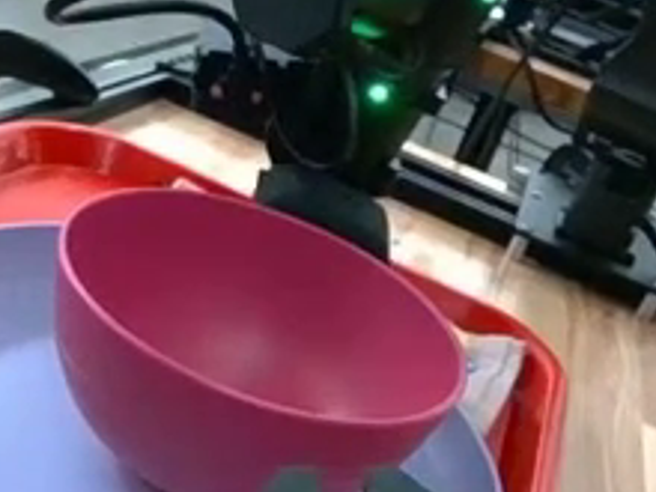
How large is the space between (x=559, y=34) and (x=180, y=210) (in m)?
1.530

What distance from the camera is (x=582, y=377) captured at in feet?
1.978

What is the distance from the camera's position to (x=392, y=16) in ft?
1.322

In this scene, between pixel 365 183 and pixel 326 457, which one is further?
pixel 365 183

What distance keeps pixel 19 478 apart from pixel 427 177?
1.764 feet

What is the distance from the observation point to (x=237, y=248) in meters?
0.409

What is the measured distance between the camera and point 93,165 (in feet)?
1.993

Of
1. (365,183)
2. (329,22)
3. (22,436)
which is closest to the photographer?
(22,436)

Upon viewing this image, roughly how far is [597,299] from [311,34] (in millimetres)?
419

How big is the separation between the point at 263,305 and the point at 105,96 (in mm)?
347

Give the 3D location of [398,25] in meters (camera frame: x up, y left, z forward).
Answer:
(0.089, -0.028, 0.412)

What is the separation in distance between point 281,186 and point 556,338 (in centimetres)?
27.2

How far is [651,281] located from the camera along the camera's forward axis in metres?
0.744

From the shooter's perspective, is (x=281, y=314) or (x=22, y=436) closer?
(x=22, y=436)

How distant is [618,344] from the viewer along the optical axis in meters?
0.668

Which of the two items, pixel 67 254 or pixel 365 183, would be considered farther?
pixel 365 183

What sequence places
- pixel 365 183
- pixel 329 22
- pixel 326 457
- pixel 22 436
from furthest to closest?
pixel 365 183
pixel 329 22
pixel 22 436
pixel 326 457

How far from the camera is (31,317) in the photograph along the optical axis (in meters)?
0.415

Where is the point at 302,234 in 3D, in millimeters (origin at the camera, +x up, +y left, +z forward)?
(4, 12, 412)

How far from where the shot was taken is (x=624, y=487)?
497 millimetres

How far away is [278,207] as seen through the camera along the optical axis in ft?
1.442

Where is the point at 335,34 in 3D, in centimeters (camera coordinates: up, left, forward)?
(8.1, -0.2, 38.9)

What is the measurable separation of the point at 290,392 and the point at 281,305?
0.037 meters
